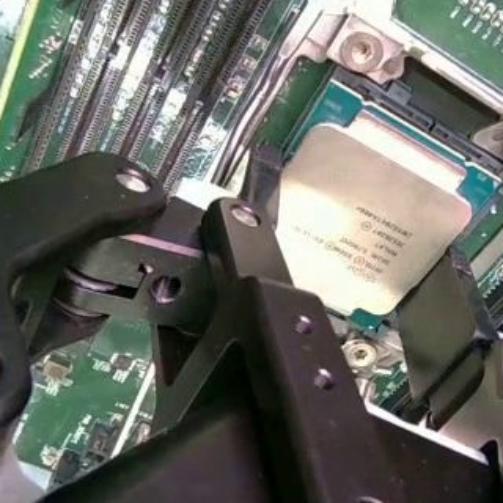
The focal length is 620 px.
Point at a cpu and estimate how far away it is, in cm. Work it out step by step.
Location: (373, 205)
Edges: (285, 165), (439, 256)
Apparent size = sqrt((439 - 285)**2 + (256 - 165)**2) = 179 px
Physical size ~ 4.3 cm
Depth = focal length * physical size / apparent size = 620 * 4.3 / 179 = 14.9 cm
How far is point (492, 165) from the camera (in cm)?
14.4
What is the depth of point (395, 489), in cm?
6.9
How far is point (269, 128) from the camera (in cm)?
14.2
